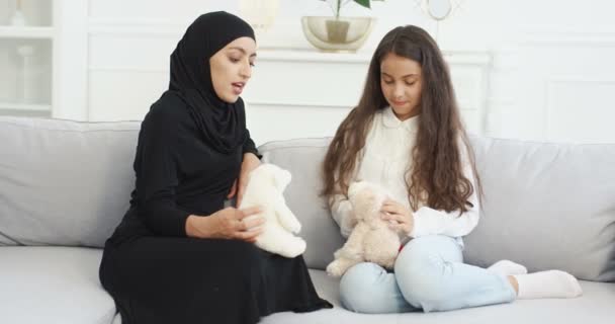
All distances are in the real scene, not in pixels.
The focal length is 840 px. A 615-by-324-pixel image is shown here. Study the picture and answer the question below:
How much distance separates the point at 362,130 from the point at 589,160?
0.59 meters

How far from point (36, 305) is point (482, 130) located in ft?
6.96

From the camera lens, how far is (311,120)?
3420 mm

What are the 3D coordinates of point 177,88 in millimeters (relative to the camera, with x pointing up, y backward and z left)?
(187, -2139, 331)

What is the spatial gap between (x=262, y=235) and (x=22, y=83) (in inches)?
92.8

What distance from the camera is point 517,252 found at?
6.97 ft

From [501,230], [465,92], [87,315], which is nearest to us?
[87,315]

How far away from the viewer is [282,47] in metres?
3.61

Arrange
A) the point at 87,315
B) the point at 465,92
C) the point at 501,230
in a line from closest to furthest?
the point at 87,315 → the point at 501,230 → the point at 465,92

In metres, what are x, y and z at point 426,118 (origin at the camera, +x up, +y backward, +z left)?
(0.11, -2.19, -0.31)

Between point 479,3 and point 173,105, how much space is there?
73.6 inches

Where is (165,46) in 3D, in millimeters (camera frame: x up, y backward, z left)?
(514, -3723, 630)

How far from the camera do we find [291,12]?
3615mm

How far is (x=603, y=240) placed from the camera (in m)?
2.11

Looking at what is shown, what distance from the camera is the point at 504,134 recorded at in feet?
11.3

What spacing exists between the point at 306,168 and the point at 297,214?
130 mm

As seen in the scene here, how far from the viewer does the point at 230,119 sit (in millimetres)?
2193

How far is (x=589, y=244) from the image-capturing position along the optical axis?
2.10m

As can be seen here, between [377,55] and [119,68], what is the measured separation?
5.96 feet

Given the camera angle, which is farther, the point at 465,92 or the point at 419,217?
the point at 465,92

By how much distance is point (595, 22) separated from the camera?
136 inches

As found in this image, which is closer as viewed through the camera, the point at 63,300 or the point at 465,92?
the point at 63,300

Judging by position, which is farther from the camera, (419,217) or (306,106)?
(306,106)
